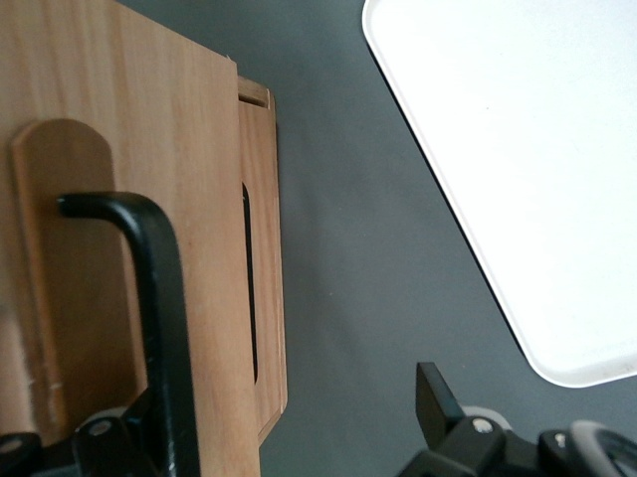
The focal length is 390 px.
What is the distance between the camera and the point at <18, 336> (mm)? 110 mm
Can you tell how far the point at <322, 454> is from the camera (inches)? 17.1 in
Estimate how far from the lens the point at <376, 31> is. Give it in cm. 33.2 cm
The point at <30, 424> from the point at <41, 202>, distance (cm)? 6.7 cm
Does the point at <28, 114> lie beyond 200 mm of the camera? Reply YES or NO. NO
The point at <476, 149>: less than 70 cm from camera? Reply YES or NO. YES
